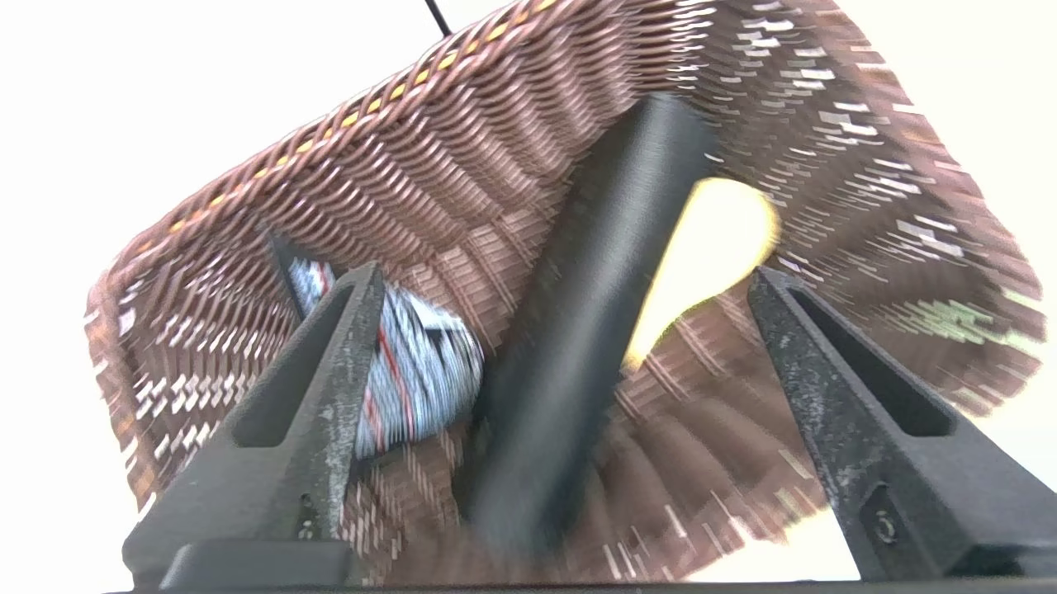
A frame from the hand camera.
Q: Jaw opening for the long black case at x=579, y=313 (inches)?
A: 1.9
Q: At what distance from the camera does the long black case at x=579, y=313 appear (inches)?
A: 7.9
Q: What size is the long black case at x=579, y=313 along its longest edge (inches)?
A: 7.2
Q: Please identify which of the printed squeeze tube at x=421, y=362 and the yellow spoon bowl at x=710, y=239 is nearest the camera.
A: printed squeeze tube
